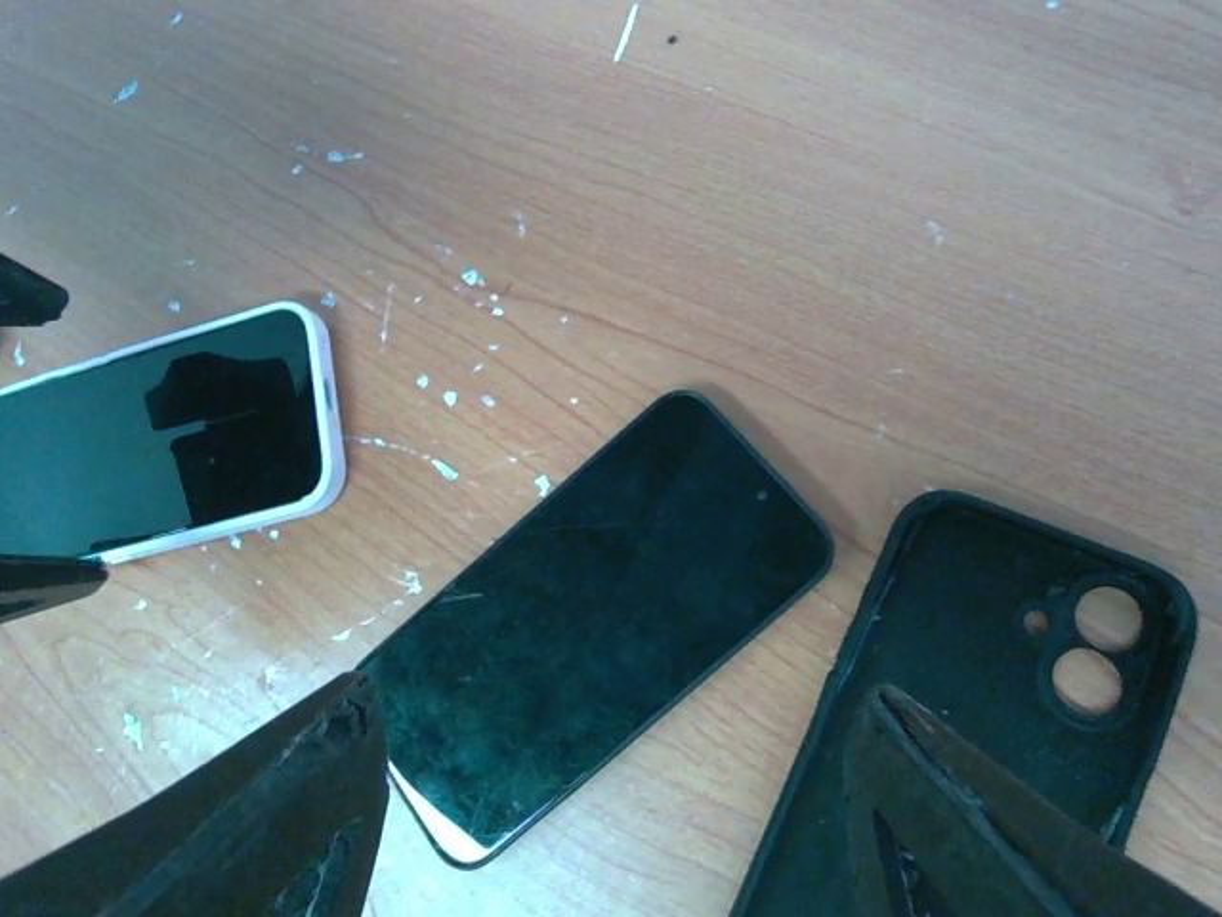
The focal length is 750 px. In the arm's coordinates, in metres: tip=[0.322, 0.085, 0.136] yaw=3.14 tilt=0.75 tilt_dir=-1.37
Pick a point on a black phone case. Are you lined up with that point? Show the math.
Black phone case: pixel (969, 564)
Where the gripper would land if it went straight down: (704, 673)
Offset right in the image ≈ 0.073 m
Offset up in the image ≈ 0.028 m
Image right, in the arm's axes = (cos(yaw), sin(yaw)) = (cos(3.14), sin(3.14)) = (-1.000, 0.002)
Image up, in the arm's axes = (-sin(yaw), cos(yaw)) = (-0.002, -1.000)
Move = offset right * image right + offset up * image up = 0.073 * (-1.000, 0.002) + 0.028 * (-0.002, -1.000) = (-0.073, -0.028) m
New position = tip + move = (0.322, 0.085) + (-0.073, -0.028) = (0.249, 0.057) m
Length of the move = sqrt((-0.073)^2 + (-0.028)^2) = 0.078 m
Lined up (within 0.02 m)? 0.078 >= 0.02, so no
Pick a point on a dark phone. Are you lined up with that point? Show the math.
Dark phone: pixel (659, 558)
Where the gripper would land if it went straight down: (704, 673)
Offset right in the image ≈ -0.012 m
Offset up in the image ≈ 0.032 m
Image right, in the arm's axes = (cos(yaw), sin(yaw)) = (cos(3.14), sin(3.14)) = (-1.000, 0.002)
Image up, in the arm's axes = (-sin(yaw), cos(yaw)) = (-0.002, -1.000)
Move = offset right * image right + offset up * image up = -0.012 * (-1.000, 0.002) + 0.032 * (-0.002, -1.000) = (0.012, -0.032) m
New position = tip + move = (0.322, 0.085) + (0.012, -0.032) = (0.334, 0.053) m
Length of the move = sqrt(0.012^2 + (-0.032)^2) = 0.034 m
Lined up (within 0.02 m)? 0.034 >= 0.02, so no
